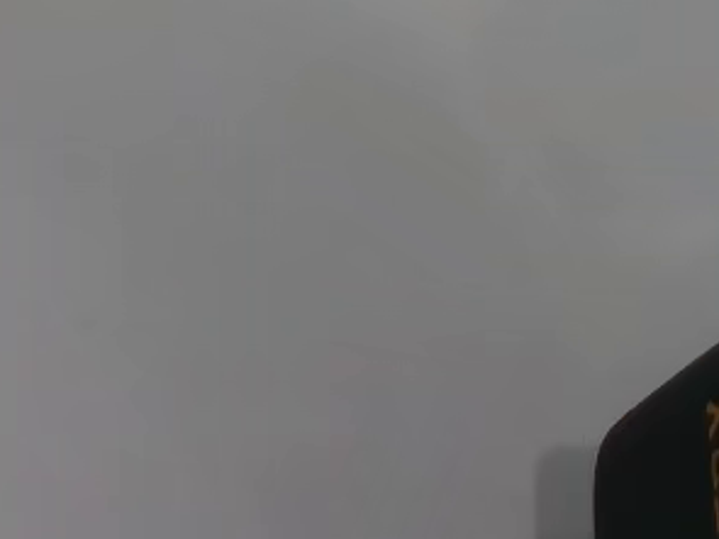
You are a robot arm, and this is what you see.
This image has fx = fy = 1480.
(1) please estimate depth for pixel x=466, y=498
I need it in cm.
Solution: 27.8
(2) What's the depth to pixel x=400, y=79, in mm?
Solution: 316
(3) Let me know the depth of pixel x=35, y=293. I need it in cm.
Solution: 30.7
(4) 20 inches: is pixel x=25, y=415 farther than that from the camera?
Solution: no
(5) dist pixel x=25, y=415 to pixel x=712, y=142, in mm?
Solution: 148
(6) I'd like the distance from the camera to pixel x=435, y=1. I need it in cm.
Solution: 32.3
